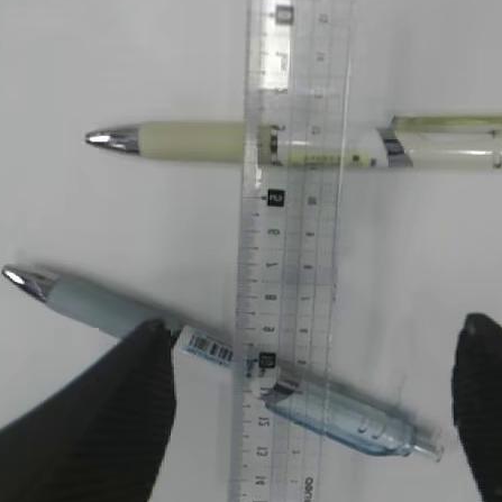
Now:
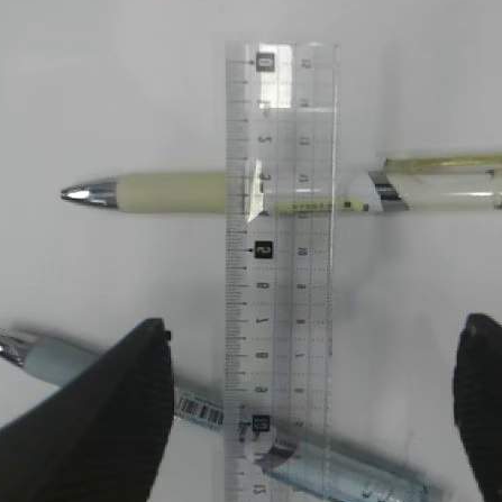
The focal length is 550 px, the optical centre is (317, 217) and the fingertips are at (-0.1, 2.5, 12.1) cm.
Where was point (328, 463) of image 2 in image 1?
[327, 400]
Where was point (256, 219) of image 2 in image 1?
[270, 168]
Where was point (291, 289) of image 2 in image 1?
[300, 236]
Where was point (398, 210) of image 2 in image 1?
[402, 165]
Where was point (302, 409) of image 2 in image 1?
[306, 348]
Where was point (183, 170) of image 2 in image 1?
[201, 119]
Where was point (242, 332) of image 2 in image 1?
[252, 275]
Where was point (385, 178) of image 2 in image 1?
[393, 134]
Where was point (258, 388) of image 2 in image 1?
[266, 327]
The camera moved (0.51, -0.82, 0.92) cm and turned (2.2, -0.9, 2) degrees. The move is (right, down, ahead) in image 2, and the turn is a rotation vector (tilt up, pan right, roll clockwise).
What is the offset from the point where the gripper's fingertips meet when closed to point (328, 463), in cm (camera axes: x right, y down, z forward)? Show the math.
Same point in image 1: (327, 400)
Lens distortion: small
With the camera's turn undone = (327, 400) rotated by (-2.2, 0.9, -2) degrees = (343, 423)
Shift in y = 423 - 463 = -40 px
Pixels from centre = 423 - 217 = 206 px
Depth = (focal length * move down - pixels from centre * move ahead) / shift = (550 * (-0.82) - 206 * 0.92) / (-40) = (-451 - 189.52) / (-40) = -640.52 / (-40) = 16.0 cm
Right of the camera = (x - centre x) * depth / focal length = (328 - 317) * 16.0 / 550 = 0.3 cm
Down from the camera = (y - centre y) * depth / focal length = (463 - 217) * 16.0 / 550 = 7.2 cm
From the fingertips = (right, down, depth) - fingertips = (0.3, 7.2, 16.0) - (-0.1, 2.5, 12.1) = (0.4, 4.7, 3.9) cm
Between the fingers? no
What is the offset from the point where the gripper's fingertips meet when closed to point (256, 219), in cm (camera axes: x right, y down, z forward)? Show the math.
Same point in image 1: (270, 168)
Lens distortion: small
With the camera's turn undone = (270, 168) rotated by (-2.2, 0.9, -2) degrees = (277, 191)
Shift in y = 191 - 219 = -28 px
Pixels from centre = 191 - 217 = -26 px
Depth = (focal length * move down - pixels from centre * move ahead) / shift = (550 * (-0.82) - (-26) * 0.92) / (-28) = (-451 - (-23.92)) / (-28) = -427.08 / (-28) = 15.3 cm
Right of the camera = (x - centre x) * depth / focal length = (256 - 317) * 15.3 / 550 = -1.7 cm
Down from the camera = (y - centre y) * depth / focal length = (219 - 217) * 15.3 / 550 = 0.1 cm
From the fingertips = (right, down, depth) - fingertips = (-1.7, 0.1, 15.3) - (-0.1, 2.5, 12.1) = (-1.6, -2.4, 3.2) cm
Between the fingers? no
